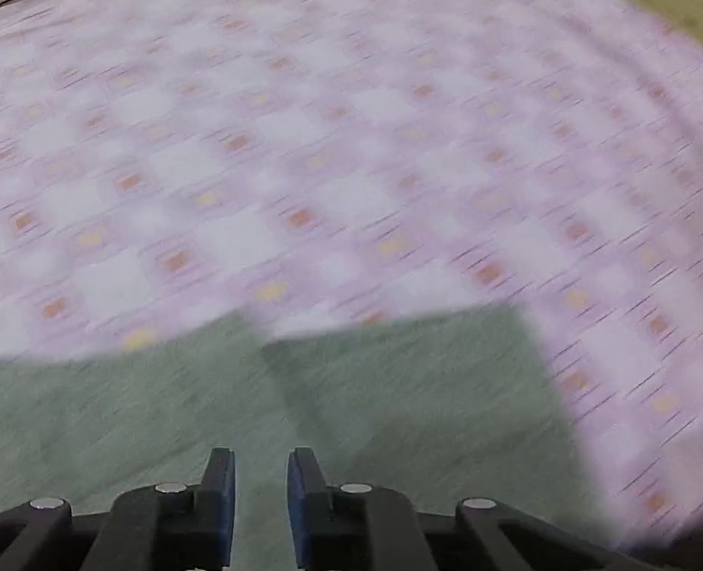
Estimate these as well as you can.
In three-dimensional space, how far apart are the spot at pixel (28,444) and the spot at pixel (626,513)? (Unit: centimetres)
32.4 cm
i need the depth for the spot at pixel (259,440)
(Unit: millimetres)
273 mm
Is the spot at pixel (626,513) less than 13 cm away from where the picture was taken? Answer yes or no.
no
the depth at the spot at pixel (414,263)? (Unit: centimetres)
36.0 cm
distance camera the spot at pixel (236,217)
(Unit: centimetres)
36.9 cm
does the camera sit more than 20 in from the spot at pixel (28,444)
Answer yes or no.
no
